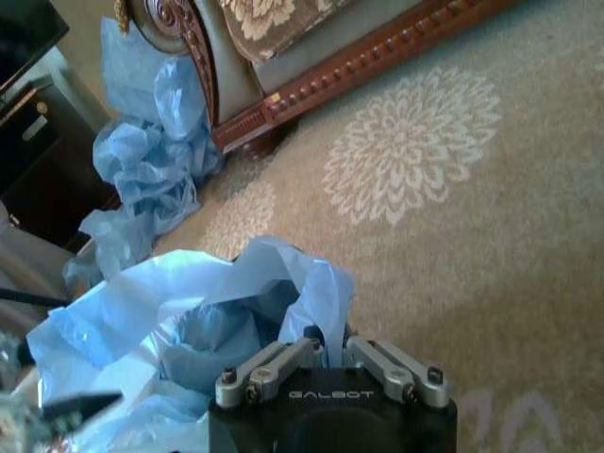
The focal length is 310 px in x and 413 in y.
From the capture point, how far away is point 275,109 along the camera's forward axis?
0.990m

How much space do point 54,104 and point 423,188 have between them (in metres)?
2.174

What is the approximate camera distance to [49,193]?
5.899 feet

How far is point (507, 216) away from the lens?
517 millimetres

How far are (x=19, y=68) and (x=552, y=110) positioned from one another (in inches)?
94.98

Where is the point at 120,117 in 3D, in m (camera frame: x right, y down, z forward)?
(-0.914, -0.423, 1.502)

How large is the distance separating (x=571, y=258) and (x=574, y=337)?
95mm

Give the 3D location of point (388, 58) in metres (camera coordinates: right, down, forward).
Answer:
(0.223, -0.349, 0.821)

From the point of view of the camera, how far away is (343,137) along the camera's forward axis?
0.928 metres

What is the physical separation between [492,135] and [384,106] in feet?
1.098

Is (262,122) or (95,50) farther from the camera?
(95,50)

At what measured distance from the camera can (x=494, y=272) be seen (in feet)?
1.577

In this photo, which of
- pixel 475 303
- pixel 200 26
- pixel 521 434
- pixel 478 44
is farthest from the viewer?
pixel 200 26

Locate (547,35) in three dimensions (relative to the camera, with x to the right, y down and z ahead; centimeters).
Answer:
(54.3, -33.0, 68.2)

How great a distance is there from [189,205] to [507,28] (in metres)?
1.129

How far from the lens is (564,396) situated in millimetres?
361

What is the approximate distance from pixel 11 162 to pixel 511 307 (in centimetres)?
233.3

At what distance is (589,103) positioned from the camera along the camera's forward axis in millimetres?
543

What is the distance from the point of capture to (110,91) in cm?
139.9

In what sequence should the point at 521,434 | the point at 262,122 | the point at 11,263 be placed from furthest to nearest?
the point at 11,263
the point at 262,122
the point at 521,434

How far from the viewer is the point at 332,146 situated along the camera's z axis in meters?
0.936

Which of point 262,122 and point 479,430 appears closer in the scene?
point 479,430

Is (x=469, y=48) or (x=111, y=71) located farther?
(x=111, y=71)
